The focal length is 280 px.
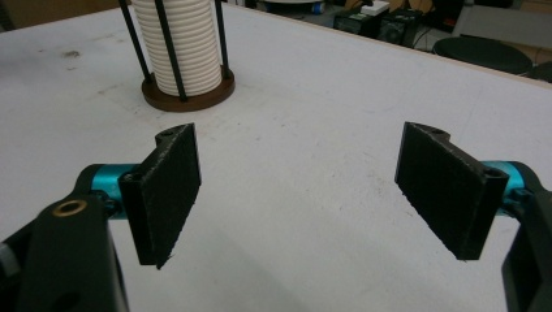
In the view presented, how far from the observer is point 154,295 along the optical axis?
0.160 m

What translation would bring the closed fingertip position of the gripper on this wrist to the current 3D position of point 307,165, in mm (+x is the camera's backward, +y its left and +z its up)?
(-126, -19, 0)

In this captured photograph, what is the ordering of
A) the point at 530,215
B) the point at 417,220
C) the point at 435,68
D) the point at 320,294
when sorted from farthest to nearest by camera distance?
the point at 435,68 > the point at 417,220 > the point at 320,294 > the point at 530,215

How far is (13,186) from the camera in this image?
8.71 inches

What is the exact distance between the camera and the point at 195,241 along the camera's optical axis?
0.186m

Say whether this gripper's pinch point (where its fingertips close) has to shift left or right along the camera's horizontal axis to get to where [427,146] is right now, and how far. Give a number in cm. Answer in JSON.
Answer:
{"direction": "right", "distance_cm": 4.3}

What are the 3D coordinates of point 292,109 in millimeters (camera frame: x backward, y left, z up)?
(-303, -19, 50)

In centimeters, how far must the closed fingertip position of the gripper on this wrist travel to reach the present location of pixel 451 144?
5.4

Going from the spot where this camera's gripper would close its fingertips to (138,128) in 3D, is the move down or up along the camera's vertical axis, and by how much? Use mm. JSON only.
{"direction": "up", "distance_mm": 36}

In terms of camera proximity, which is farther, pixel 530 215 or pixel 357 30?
pixel 357 30

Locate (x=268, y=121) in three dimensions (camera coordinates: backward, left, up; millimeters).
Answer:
(-287, 6, 36)

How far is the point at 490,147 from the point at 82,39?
0.577 m

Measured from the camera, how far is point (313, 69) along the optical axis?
14.81 inches

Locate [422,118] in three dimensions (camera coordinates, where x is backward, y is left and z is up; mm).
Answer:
(-291, -153, 39)

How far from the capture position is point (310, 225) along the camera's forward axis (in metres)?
0.195

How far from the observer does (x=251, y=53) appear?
16.34 inches

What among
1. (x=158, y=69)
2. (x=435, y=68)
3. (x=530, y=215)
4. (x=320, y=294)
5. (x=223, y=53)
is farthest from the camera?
(x=435, y=68)

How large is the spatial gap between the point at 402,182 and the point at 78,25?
0.621m

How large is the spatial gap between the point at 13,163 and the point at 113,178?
0.786 feet

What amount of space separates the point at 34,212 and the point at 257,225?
0.162m

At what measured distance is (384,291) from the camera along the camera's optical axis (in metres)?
0.161

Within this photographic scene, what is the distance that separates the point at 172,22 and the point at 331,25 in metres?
2.528

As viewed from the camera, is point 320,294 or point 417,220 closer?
point 320,294

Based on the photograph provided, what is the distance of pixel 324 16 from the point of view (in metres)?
2.723

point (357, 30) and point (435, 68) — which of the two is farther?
point (357, 30)

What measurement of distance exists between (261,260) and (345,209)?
0.072 metres

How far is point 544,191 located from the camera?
76 mm
